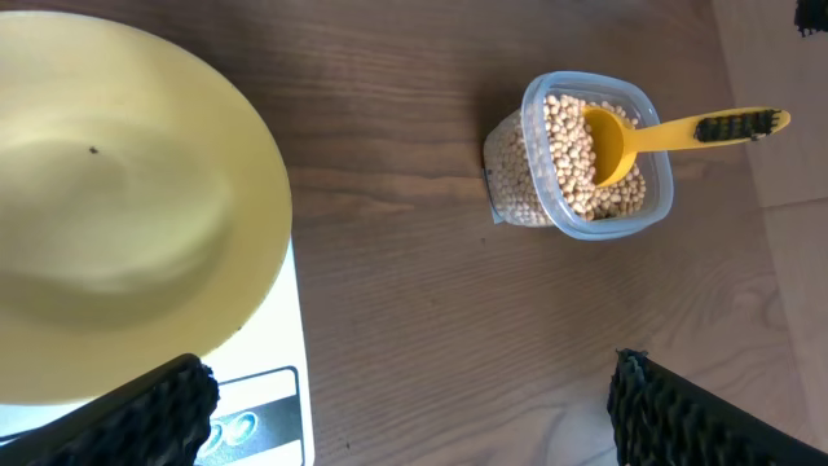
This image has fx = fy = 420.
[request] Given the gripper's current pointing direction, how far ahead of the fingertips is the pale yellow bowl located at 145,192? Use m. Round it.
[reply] 0.09 meters
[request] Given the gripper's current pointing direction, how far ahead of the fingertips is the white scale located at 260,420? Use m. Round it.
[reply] 0.07 meters
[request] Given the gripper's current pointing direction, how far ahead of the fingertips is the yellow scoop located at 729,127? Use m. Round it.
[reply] 0.19 meters
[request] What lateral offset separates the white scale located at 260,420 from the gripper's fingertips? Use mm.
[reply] 75 millimeters left
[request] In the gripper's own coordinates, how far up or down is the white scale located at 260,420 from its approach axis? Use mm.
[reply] 97 millimeters down
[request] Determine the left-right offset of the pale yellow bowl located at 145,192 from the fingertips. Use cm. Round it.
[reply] 11 centimeters left
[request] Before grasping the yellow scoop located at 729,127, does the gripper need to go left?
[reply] No
